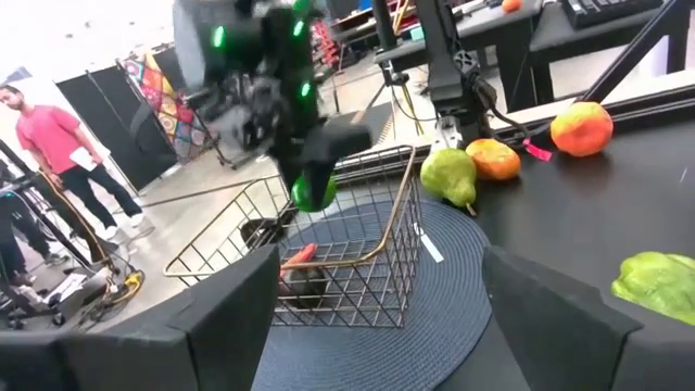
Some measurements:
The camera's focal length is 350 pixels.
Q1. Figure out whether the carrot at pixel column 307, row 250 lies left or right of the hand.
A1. left

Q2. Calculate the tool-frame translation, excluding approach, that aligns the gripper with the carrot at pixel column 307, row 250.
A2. left: 3.1 inches / down: 8.1 inches

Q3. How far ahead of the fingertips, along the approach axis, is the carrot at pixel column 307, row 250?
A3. 15.2 inches

